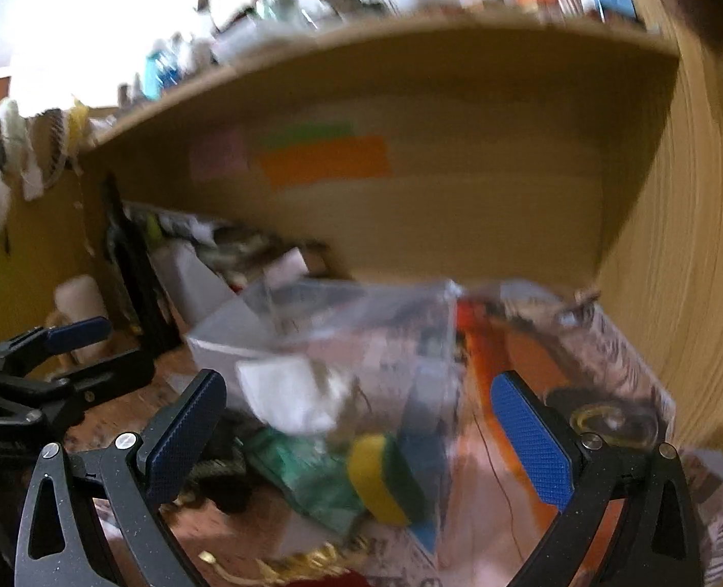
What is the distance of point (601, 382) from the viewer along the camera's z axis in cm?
26.3

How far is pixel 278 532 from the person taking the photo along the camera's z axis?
168mm

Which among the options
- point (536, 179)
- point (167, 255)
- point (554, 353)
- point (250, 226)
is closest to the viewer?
point (554, 353)

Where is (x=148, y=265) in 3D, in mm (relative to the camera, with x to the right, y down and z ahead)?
(-301, -38, 372)

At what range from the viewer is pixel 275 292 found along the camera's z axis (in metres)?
0.428

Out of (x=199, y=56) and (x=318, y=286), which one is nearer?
(x=199, y=56)

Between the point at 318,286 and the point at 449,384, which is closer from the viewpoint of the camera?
the point at 449,384

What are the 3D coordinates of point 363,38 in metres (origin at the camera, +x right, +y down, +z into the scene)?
(0.002, -0.189, 0.177)

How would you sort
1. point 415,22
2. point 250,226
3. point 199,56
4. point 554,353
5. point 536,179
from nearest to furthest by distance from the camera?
1. point 415,22
2. point 199,56
3. point 554,353
4. point 536,179
5. point 250,226

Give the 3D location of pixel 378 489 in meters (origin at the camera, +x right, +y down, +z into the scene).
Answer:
(0.010, 0.113, 0.156)

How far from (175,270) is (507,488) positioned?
0.474m

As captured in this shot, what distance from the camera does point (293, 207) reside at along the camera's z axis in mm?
483

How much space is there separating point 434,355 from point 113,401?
1.318 ft

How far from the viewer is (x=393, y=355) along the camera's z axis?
0.367m

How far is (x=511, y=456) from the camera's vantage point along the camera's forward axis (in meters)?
0.208

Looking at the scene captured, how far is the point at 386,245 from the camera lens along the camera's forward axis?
1.528 ft

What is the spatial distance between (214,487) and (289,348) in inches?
9.45

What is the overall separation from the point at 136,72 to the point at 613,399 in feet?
2.561

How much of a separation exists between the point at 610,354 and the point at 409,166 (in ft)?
1.208

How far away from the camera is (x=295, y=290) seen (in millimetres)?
415

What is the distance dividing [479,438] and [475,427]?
0.55 inches

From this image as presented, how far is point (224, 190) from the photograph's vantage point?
19.83 inches

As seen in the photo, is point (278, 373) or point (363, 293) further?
point (363, 293)
